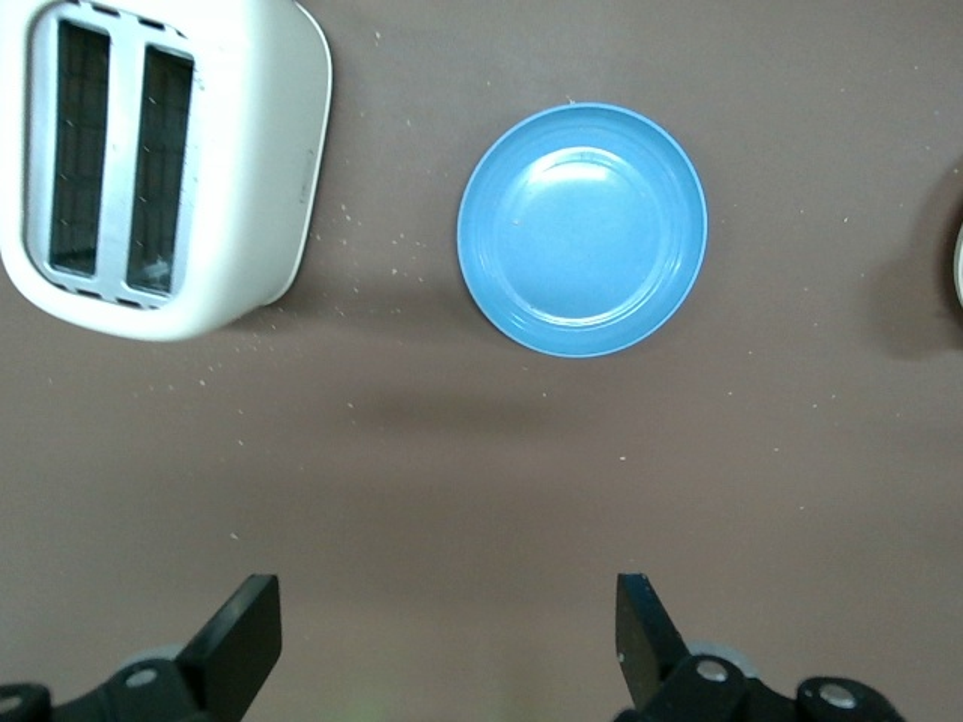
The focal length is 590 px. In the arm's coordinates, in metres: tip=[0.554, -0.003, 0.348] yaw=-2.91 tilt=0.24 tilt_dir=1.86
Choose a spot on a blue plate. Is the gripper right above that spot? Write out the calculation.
Blue plate: pixel (583, 217)
Where the gripper would land: (467, 304)
Gap right in the image ≈ 0.097 m
Gap up in the image ≈ 0.072 m
Image right, in the arm's axes = (cos(yaw), sin(yaw)) = (cos(-2.91), sin(-2.91)) = (-0.973, -0.230)
Image up, in the arm's axes = (-sin(yaw), cos(yaw)) = (0.230, -0.973)
Move = gap right * image right + gap up * image up = 0.097 * (-0.973, -0.230) + 0.072 * (0.230, -0.973) = (-0.078, -0.092) m
Goal = tip + move = (0.554, -0.003) + (-0.078, -0.092) = (0.476, -0.095) m
Distance to move = sqrt((-0.078)^2 + (-0.092)^2) = 0.121 m
Lined up (within 0.02 m)? 0.121 >= 0.02, so no
